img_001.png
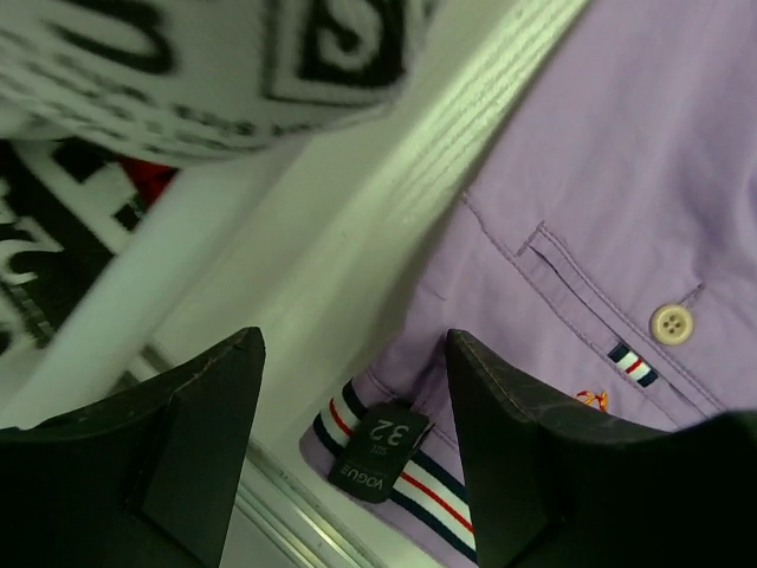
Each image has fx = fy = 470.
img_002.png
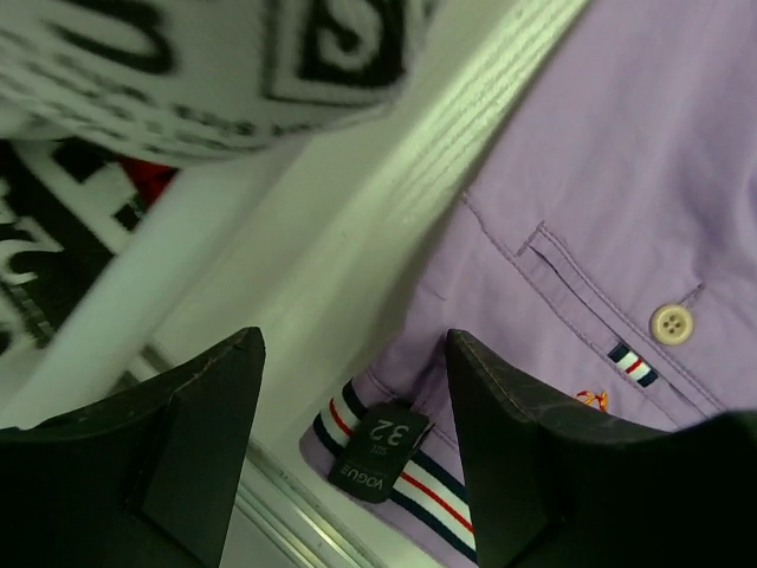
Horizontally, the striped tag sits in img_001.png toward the right.
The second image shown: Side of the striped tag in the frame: right.
